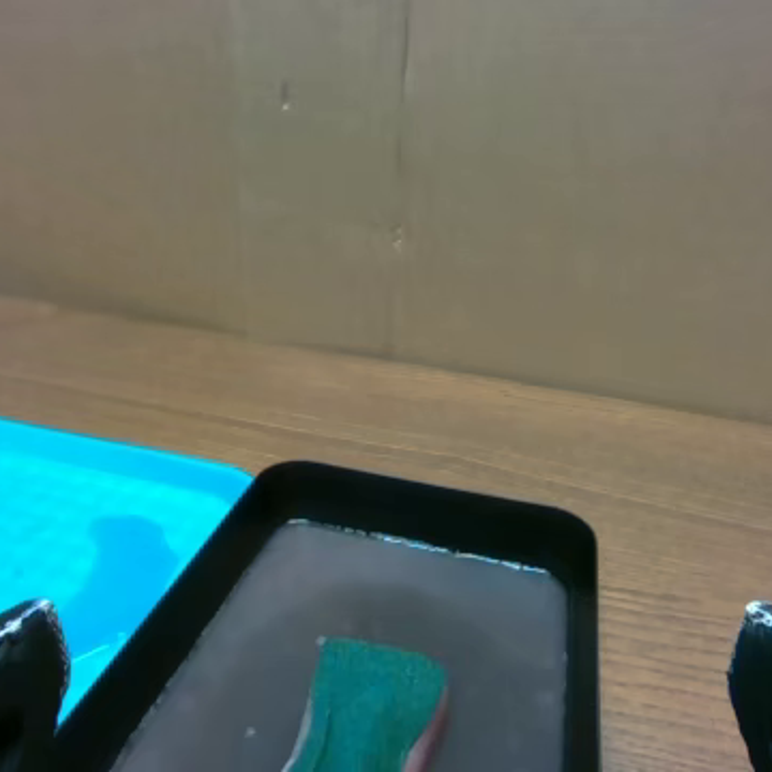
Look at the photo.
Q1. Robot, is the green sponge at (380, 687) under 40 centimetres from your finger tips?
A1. yep

